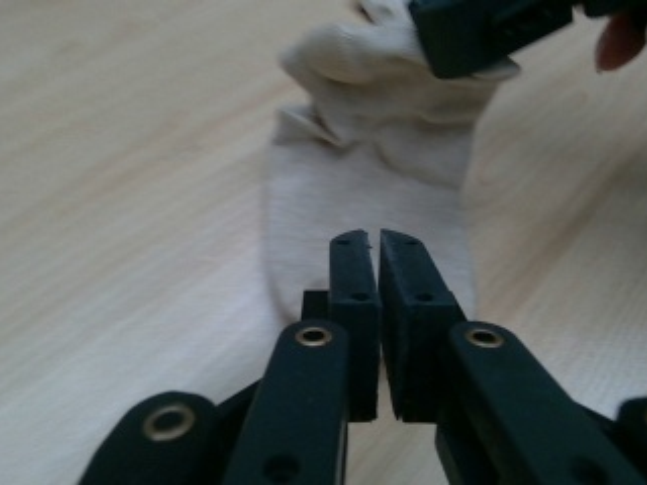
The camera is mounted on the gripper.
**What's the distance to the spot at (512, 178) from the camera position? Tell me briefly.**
The depth of the spot at (512, 178) is 20.7 cm.

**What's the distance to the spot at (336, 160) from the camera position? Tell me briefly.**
The depth of the spot at (336, 160) is 20.1 cm.

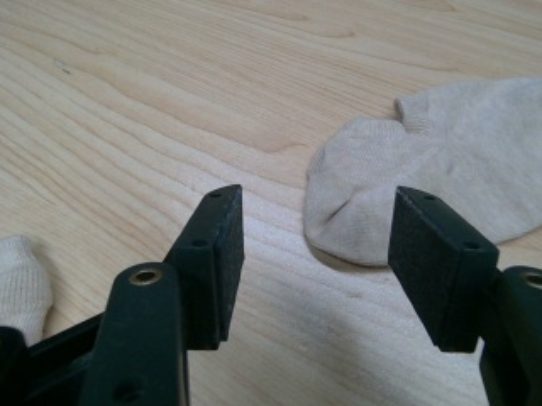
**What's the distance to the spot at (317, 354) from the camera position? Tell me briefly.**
The depth of the spot at (317, 354) is 12.4 cm.

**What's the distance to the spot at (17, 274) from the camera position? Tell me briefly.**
The depth of the spot at (17, 274) is 13.1 cm.

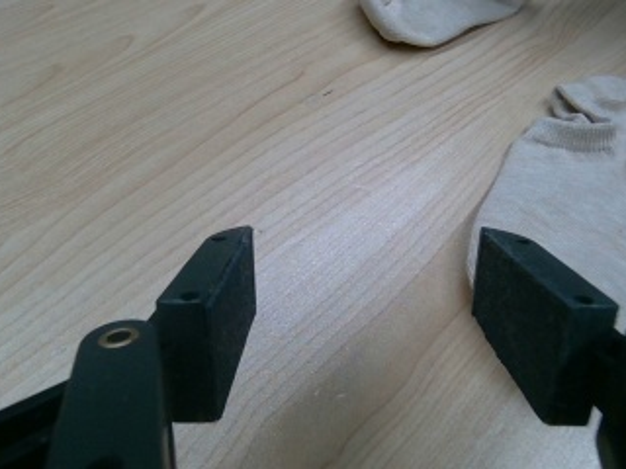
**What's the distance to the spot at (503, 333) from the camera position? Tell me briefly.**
The depth of the spot at (503, 333) is 8.9 cm.

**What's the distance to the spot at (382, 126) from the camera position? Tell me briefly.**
The depth of the spot at (382, 126) is 19.9 cm.

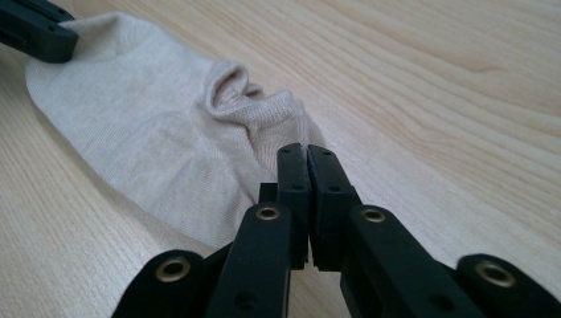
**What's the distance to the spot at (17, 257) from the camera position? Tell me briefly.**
The depth of the spot at (17, 257) is 12.2 cm.

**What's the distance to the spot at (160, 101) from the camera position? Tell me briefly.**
The depth of the spot at (160, 101) is 14.4 cm.

